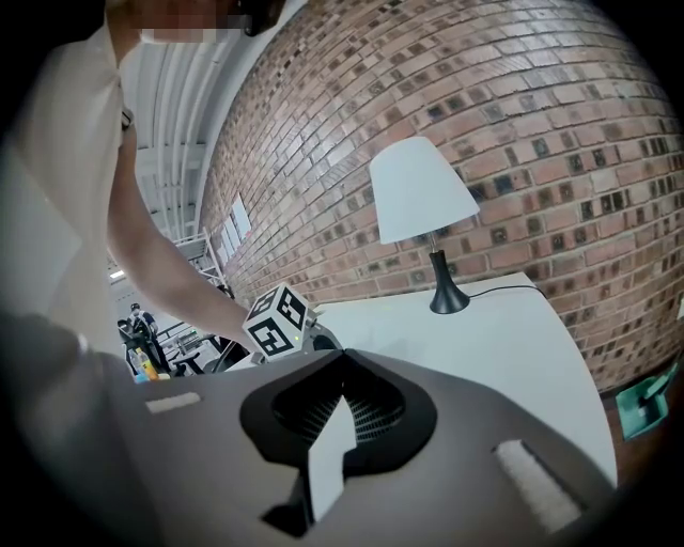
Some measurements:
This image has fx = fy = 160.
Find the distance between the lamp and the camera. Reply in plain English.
225mm.
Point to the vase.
I don't see any vase in this image.
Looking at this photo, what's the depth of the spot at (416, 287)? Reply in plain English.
Roughly 494mm from the viewpoint.
